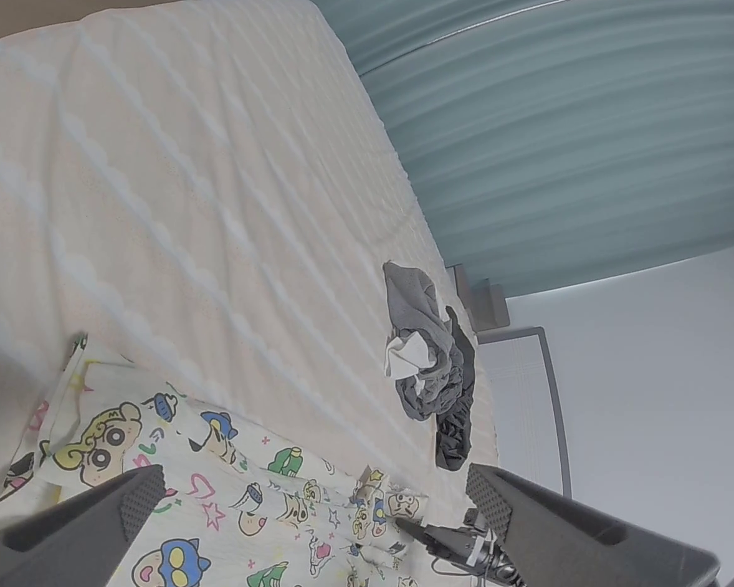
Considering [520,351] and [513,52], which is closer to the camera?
[513,52]

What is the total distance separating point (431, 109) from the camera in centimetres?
133.5

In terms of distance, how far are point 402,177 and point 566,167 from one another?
911mm

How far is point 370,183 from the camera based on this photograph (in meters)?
0.810

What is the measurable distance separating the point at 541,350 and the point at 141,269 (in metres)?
2.099

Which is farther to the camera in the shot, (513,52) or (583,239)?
(583,239)

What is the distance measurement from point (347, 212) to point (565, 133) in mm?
1343

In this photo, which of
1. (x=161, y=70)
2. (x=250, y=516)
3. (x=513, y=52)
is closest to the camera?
(x=250, y=516)

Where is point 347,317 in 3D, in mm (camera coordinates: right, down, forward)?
(-31, 38, 515)

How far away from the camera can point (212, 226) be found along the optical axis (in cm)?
29.2

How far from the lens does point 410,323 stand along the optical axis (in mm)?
697

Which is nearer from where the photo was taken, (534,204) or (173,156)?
(173,156)

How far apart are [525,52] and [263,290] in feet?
4.773

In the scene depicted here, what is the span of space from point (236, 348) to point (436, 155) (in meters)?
1.488

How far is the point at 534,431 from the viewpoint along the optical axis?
5.137ft

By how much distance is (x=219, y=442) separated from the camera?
195 millimetres

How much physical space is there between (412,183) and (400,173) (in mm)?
470

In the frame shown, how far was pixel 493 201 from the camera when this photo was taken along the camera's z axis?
166.8 cm

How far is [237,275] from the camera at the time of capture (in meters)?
0.309

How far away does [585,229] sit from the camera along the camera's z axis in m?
1.728

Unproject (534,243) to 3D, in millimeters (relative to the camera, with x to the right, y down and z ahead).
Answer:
(1013, -302, 1872)

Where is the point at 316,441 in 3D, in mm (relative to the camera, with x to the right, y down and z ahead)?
(-57, 179, 363)

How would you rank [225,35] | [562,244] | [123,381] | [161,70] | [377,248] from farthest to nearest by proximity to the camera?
1. [562,244]
2. [377,248]
3. [225,35]
4. [161,70]
5. [123,381]
